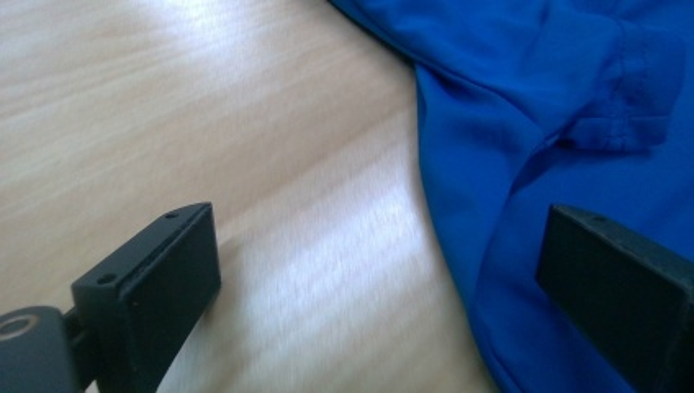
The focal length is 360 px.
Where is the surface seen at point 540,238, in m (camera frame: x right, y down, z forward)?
(0.051, 0.011, 0.093)

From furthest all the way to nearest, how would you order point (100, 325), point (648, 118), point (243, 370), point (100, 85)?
point (100, 85) → point (648, 118) → point (243, 370) → point (100, 325)

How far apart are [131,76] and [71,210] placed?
0.187 feet

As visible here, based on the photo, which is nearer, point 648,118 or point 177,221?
point 177,221

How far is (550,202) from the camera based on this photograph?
9.9cm

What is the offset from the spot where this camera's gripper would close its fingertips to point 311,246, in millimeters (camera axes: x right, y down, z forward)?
(-20, 7, -10)

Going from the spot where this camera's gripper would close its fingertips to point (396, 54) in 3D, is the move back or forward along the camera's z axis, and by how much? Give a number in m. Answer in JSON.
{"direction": "forward", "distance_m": 0.023}

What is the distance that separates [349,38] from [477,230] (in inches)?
3.85

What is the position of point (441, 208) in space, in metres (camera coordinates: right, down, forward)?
(0.025, 0.003, 0.096)

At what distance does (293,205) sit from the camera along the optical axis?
0.110 m

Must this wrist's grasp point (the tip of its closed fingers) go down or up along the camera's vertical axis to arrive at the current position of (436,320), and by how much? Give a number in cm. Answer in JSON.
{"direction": "down", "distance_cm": 2.5}

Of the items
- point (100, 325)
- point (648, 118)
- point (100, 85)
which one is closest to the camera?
point (100, 325)

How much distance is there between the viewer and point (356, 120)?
0.412 feet

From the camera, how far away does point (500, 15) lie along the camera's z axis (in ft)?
0.463

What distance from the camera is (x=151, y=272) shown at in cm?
6.2

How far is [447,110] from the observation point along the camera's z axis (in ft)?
0.357

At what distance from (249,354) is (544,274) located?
75 millimetres

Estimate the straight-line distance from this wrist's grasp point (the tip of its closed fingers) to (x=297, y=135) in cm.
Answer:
4.0

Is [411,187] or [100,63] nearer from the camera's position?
[411,187]

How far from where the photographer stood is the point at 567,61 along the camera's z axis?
0.394 feet

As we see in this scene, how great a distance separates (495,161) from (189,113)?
10.4cm

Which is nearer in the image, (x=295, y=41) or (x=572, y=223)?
(x=572, y=223)

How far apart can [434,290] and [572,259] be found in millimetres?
35

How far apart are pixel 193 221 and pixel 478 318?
0.068 meters

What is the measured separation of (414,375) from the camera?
88 mm

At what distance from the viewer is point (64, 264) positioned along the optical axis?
10.1 cm

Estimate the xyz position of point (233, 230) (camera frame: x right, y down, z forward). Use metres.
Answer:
(-0.034, 0.010, 0.106)
